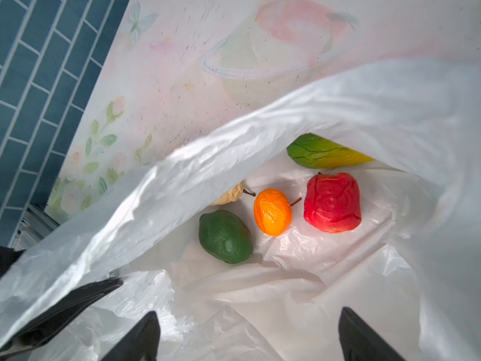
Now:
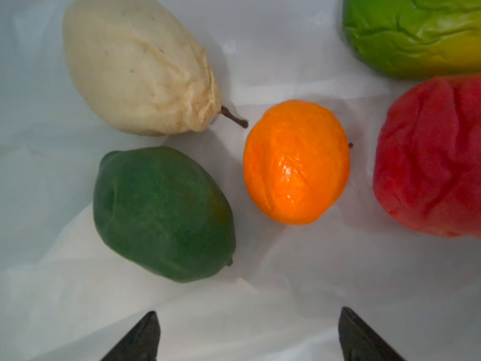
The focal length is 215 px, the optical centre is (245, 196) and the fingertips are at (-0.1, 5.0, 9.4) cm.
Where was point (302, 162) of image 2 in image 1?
[270, 211]
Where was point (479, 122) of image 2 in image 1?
[318, 194]
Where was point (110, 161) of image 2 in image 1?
[204, 217]
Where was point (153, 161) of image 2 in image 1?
[220, 216]
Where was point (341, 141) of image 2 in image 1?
[284, 201]
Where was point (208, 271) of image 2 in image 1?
[244, 257]
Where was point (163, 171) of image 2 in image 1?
[224, 219]
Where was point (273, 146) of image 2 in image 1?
[260, 207]
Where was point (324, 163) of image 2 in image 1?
[277, 210]
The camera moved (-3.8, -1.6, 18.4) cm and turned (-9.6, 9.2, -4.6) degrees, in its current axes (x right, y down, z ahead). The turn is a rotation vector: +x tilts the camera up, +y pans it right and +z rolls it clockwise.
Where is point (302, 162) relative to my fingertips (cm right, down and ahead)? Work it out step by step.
Match in image 1: (270, 211)
Lens distortion: small
Corrected for the turn = (270, 211) rotated by (9.6, -9.2, 4.6) degrees = (236, 175)
Disparity in x = 236 - 302 = -66 px
Pixels from centre = 236 - 245 = -9 px
Depth = (focal length × move right - pixels from centre × move ahead) / disparity = (215 × (-3.8) - (-9) × 18.4) / (-66) = (-817 - (-165.6)) / (-66) = -651.4 / (-66) = 9.9 cm
Right of the camera ≈ 2.6 cm
Down from the camera ≈ -1.4 cm
Offset = (right, down, depth) - fingertips = (2.6, -1.4, 9.9) - (-0.1, 5.0, 9.4) = (2.7, -6.4, 0.5) cm
Between the fingers? no
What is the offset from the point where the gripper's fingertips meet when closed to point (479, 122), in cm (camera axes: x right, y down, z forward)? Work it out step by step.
Match in image 1: (318, 194)
Lens distortion: small
Corrected for the turn = (318, 194) rotated by (9.6, -9.2, 4.6) degrees = (283, 163)
Disparity in x = 283 - 479 = -196 px
Pixels from centre = 283 - 245 = 38 px
Depth = (focal length × move right - pixels from centre × move ahead) / disparity = (215 × (-3.8) - 38 × 18.4) / (-196) = (-817 - 699.2) / (-196) = -1516.2 / (-196) = 7.7 cm
Right of the camera ≈ 8.4 cm
Down from the camera ≈ -2.5 cm
Offset = (right, down, depth) - fingertips = (8.4, -2.5, 7.7) - (-0.1, 5.0, 9.4) = (8.5, -7.5, -1.7) cm
Between the fingers? no
